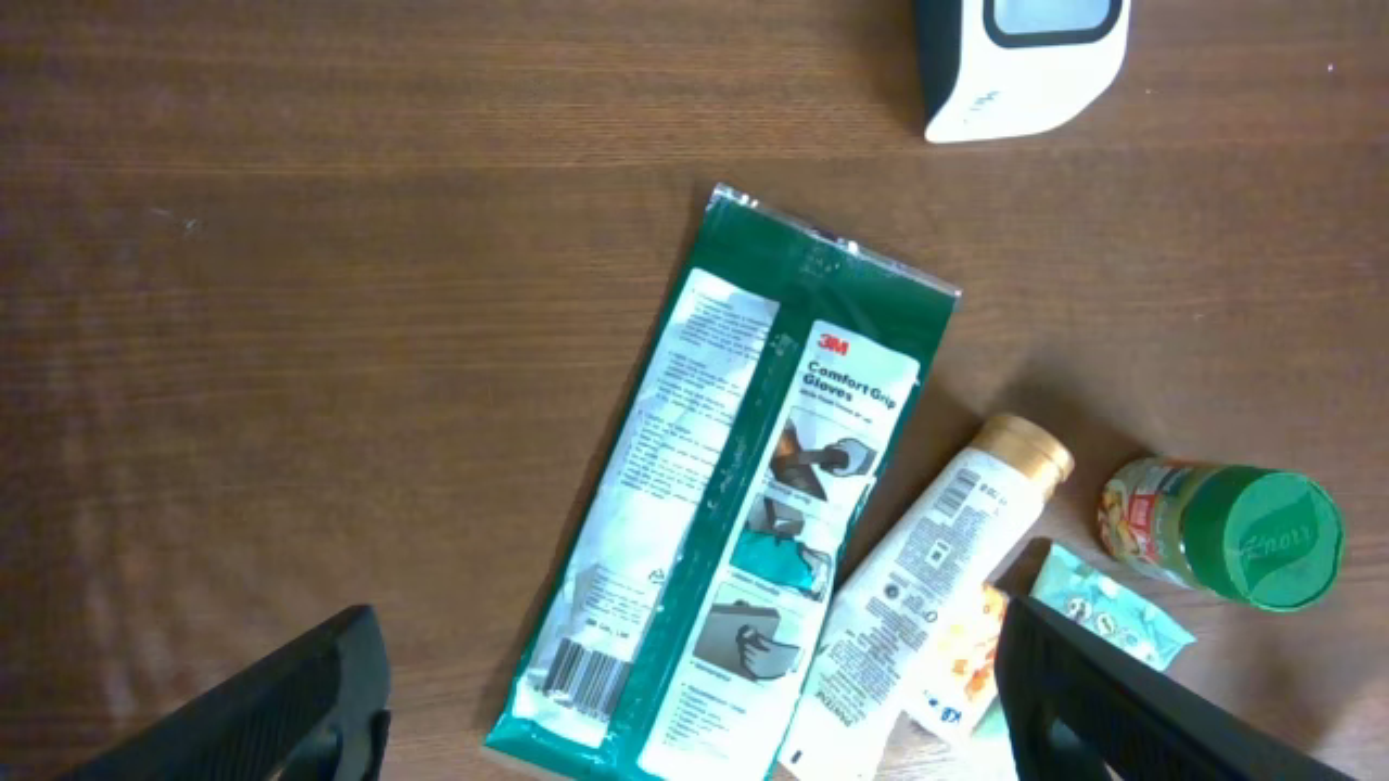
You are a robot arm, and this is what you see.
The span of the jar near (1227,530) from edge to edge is 6.1 cm.
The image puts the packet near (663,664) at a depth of 34.7 cm.
